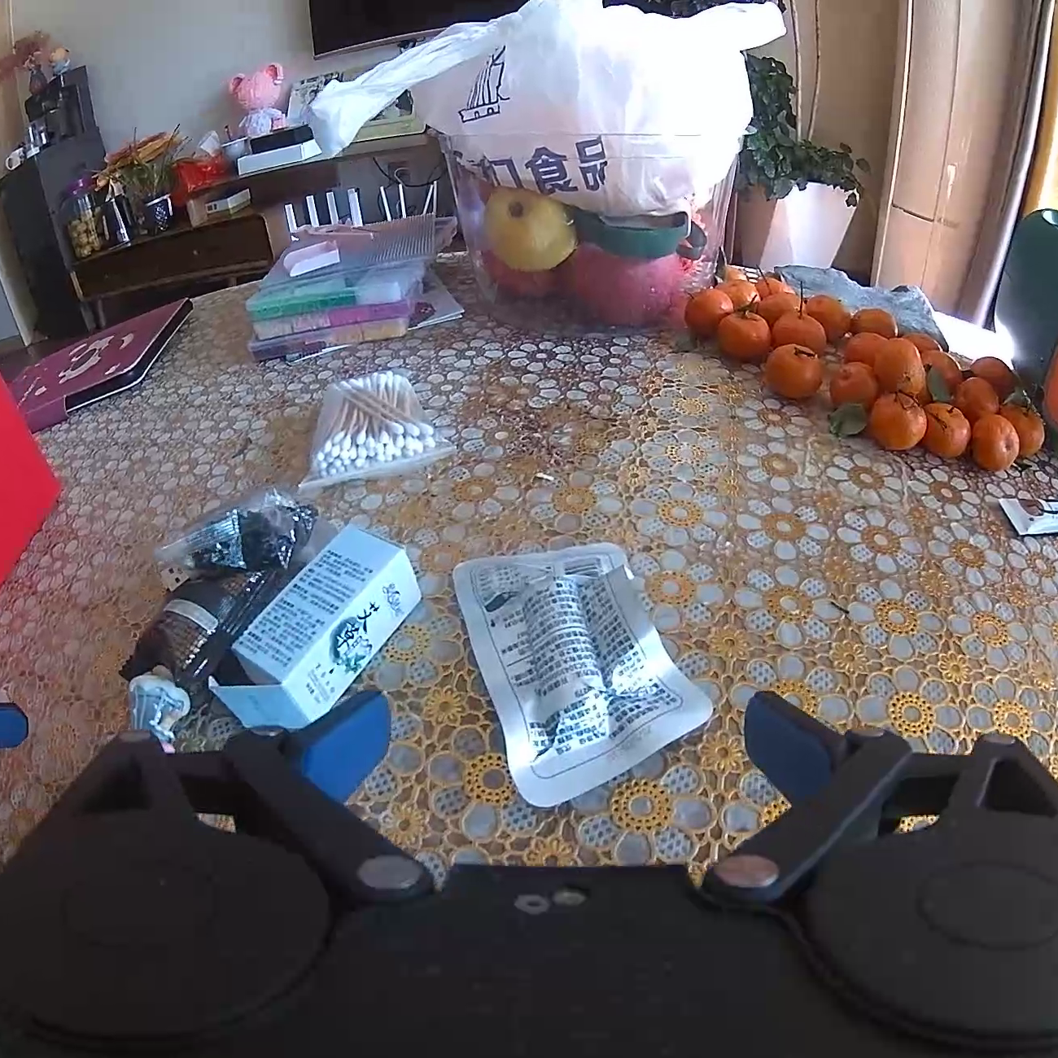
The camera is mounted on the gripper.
To grasp the white printed sachet, the gripper must open about 6.2 cm.
Between the white printed sachet and the tangerines, the one that lies farther from the camera is the tangerines.
